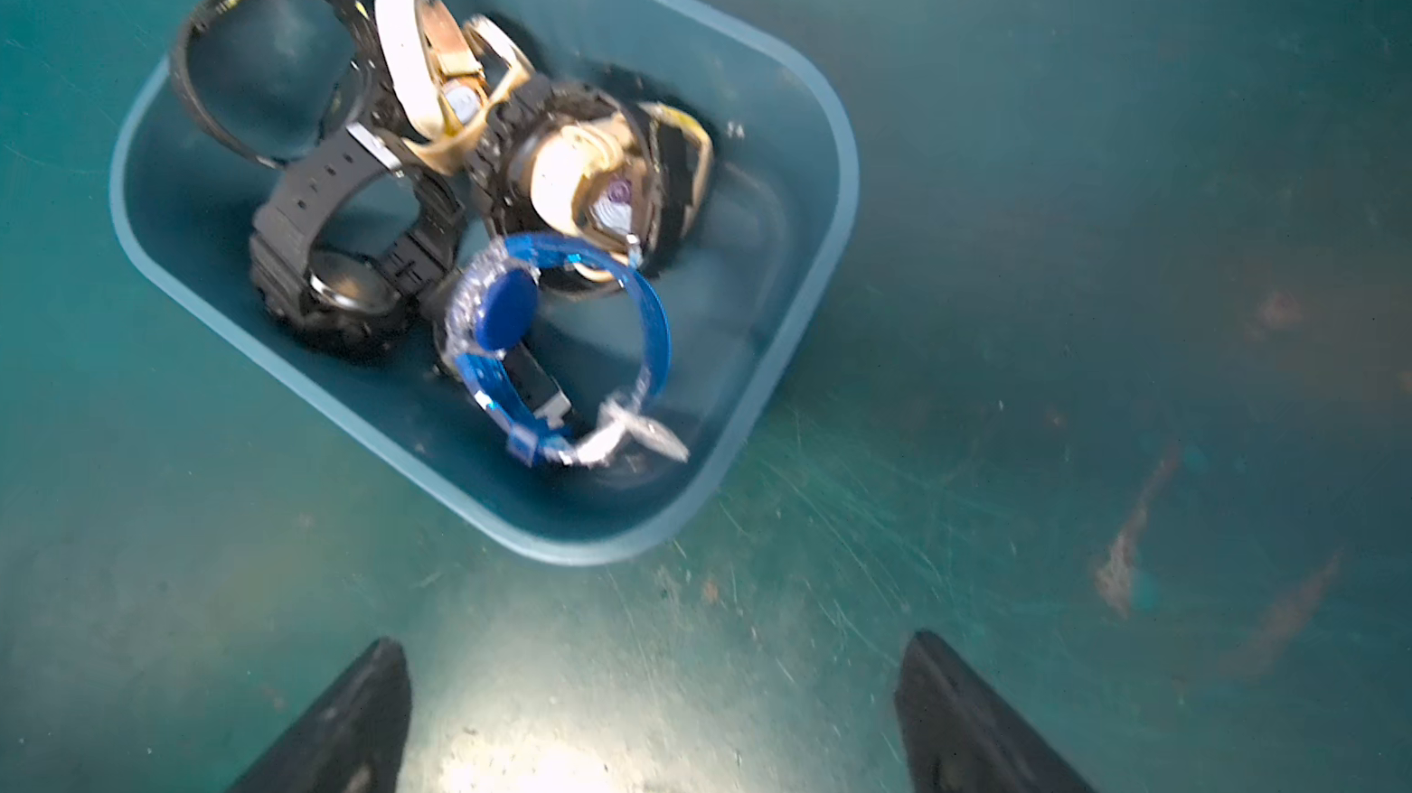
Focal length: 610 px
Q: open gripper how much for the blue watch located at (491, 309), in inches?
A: 3.0 inches
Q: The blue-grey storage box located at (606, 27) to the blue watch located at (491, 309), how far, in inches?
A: 4.5 inches
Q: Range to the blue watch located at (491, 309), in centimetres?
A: 20.7 centimetres
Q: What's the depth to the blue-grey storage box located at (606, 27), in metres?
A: 0.235 metres
